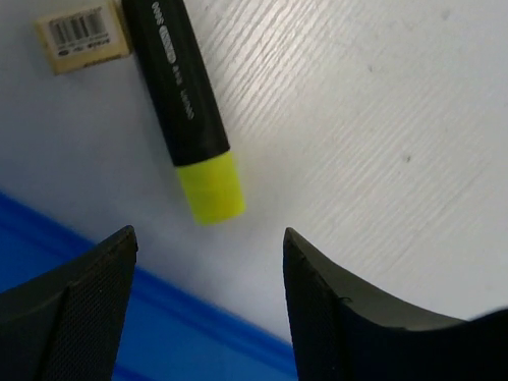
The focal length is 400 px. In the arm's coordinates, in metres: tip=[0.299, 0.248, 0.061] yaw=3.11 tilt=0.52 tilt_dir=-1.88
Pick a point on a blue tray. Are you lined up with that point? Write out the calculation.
Blue tray: pixel (195, 367)
Spot straight below the gripper: (198, 195)
Offset right in the image ≈ -0.006 m
Offset up in the image ≈ -0.067 m
Image right, in the arm's axes = (cos(yaw), sin(yaw)) = (cos(3.11), sin(3.11)) = (-1.000, 0.032)
Image up, in the arm's axes = (-sin(yaw), cos(yaw)) = (-0.032, -1.000)
Move = offset right × image right + offset up × image up = -0.006 × (-1.000, 0.032) + (-0.067) × (-0.032, -1.000) = (0.008, 0.067) m
New position = tip + move = (0.299, 0.248) + (0.008, 0.067) = (0.307, 0.315) m
Distance to move = √(0.008² + 0.067²) = 0.067 m
Lined up (within 0.02 m)? 0.067 ≥ 0.02, so no
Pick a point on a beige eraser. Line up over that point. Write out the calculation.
Beige eraser: pixel (82, 38)
Spot straight below the gripper: (198, 195)
Offset right in the image ≈ -0.044 m
Offset up in the image ≈ 0.068 m
Image right, in the arm's axes = (cos(yaw), sin(yaw)) = (cos(3.11), sin(3.11)) = (-1.000, 0.032)
Image up, in the arm's axes = (-sin(yaw), cos(yaw)) = (-0.032, -1.000)
Move = offset right × image right + offset up × image up = -0.044 × (-1.000, 0.032) + 0.068 × (-0.032, -1.000) = (0.042, -0.069) m
New position = tip + move = (0.299, 0.248) + (0.042, -0.069) = (0.341, 0.179) m
Distance to move = √(0.042² + (-0.069)²) = 0.081 m
Lined up before moving (within 0.02 m)? 0.081 ≥ 0.02, so no
